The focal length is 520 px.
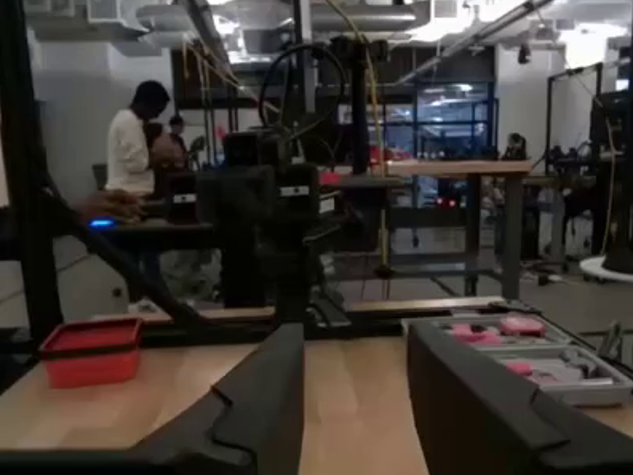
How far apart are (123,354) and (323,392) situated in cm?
24.6

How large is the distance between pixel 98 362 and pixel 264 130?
13.55 inches

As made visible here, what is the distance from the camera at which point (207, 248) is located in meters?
1.184

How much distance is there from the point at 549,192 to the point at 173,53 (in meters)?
3.738

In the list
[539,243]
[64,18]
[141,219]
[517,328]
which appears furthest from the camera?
[64,18]

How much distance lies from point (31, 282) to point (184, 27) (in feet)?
16.301

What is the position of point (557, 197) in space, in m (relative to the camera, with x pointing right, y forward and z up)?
(1.953, 4.267, 0.322)

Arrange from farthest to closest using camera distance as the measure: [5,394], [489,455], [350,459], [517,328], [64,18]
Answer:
[64,18], [517,328], [5,394], [350,459], [489,455]

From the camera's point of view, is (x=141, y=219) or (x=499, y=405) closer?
(x=499, y=405)

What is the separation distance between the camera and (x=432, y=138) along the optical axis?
509.7 cm

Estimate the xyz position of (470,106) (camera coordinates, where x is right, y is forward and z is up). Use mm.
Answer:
(1492, 5111, 1266)

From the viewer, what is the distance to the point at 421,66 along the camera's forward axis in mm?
5085

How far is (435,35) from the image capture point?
5.039m

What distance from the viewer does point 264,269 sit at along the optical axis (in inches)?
29.49

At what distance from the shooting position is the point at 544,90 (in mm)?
5037

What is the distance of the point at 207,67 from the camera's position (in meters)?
4.990

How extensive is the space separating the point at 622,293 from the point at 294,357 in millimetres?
4119

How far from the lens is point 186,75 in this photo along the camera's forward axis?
5.124m

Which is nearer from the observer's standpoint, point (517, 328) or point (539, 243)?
point (517, 328)

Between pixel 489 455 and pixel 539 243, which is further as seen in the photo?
pixel 539 243

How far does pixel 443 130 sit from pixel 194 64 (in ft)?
8.293

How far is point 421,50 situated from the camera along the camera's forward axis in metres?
5.170

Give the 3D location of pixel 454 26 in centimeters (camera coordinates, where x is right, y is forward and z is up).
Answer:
(130.7, 501.5, 199.5)
